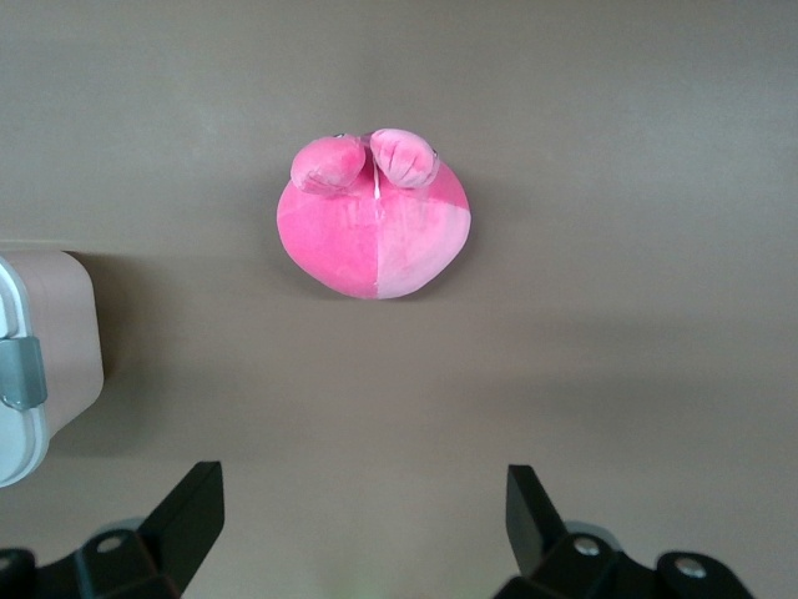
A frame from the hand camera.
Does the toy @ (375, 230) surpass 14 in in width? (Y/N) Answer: N
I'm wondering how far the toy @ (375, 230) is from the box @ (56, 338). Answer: 33.9 cm
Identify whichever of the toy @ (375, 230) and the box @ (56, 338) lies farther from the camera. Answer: the box
